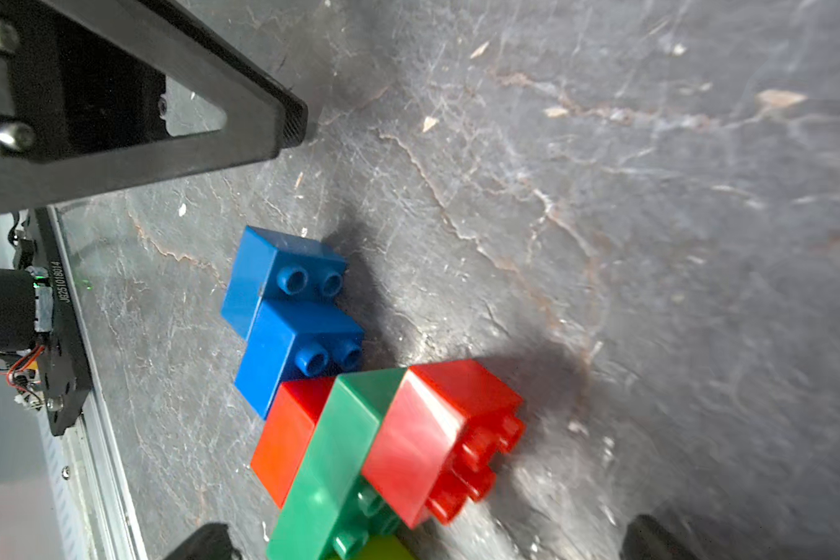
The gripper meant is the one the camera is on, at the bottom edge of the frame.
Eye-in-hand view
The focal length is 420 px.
What do the fingertips have to move, sideways, up/down and forward/back, to reach the blue brick at (285, 265)? -> Left: 4.6 cm, up: 4.2 cm, forward: 6.7 cm
sideways move needed to align with the red lego brick at (450, 422)? -> Right: 0.6 cm
need the TCP aimed at the red lego brick at (450, 422), camera frame up or down? -> Up
By how much should the gripper move forward to bring its tips level with the red lego brick at (450, 422)? -> 1.2 cm
